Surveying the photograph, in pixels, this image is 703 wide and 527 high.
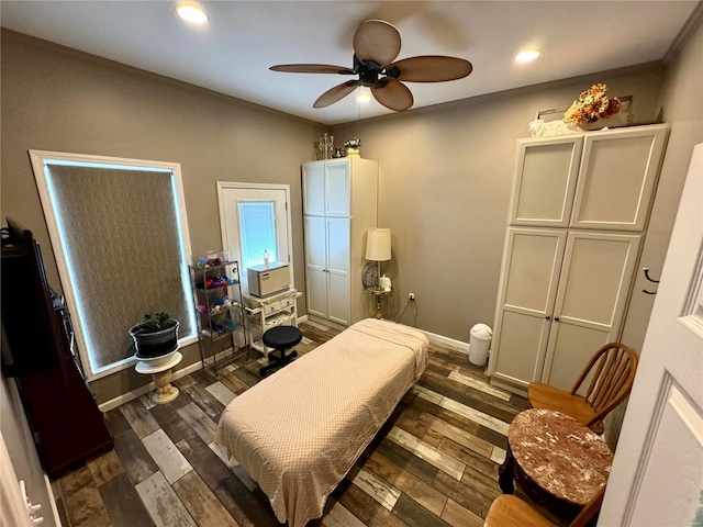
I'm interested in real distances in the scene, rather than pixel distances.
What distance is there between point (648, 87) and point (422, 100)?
1.69 meters

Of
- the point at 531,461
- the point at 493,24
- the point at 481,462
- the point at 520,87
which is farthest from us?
the point at 520,87

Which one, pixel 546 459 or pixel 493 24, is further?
pixel 493 24

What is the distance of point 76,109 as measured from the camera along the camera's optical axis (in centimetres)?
193

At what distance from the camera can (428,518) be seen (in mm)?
1543

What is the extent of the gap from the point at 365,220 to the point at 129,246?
235 cm

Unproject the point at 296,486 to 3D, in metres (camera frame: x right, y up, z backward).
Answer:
(-0.27, -1.08, -1.33)

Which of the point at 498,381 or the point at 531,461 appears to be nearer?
the point at 531,461

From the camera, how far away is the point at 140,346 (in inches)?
87.7

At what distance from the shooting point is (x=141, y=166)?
226 centimetres

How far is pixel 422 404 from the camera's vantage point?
7.84 ft

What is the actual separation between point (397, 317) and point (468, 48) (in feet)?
9.48

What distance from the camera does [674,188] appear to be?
4.79 ft

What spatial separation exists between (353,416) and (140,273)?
2.14 metres

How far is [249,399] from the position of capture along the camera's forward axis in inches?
66.9

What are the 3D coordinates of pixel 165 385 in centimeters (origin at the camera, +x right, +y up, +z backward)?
(-165, -108, -243)

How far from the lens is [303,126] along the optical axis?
353 centimetres

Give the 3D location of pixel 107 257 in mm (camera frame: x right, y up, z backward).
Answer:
(-1931, 48, -2174)

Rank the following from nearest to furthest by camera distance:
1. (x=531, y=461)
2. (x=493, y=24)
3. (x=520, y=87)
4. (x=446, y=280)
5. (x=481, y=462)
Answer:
(x=531, y=461), (x=493, y=24), (x=481, y=462), (x=520, y=87), (x=446, y=280)

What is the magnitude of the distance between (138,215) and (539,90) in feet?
11.8

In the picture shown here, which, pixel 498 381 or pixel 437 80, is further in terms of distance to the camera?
pixel 498 381

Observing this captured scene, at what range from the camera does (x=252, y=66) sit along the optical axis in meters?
2.10

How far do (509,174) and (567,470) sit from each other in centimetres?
235
